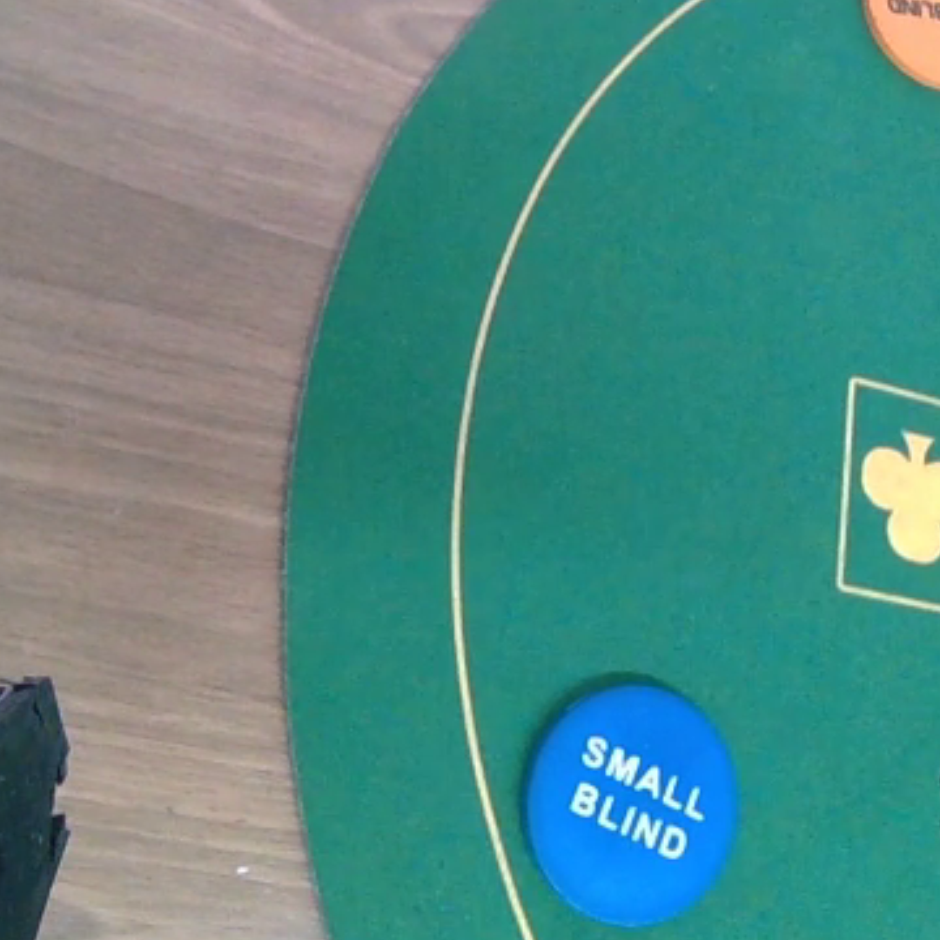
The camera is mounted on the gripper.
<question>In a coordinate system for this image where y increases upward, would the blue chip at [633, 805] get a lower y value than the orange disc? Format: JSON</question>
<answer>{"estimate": "yes"}</answer>
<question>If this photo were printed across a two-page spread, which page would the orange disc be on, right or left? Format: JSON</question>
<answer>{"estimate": "right"}</answer>
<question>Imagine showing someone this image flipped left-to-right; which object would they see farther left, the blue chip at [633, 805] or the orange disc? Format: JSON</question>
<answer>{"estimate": "the orange disc"}</answer>
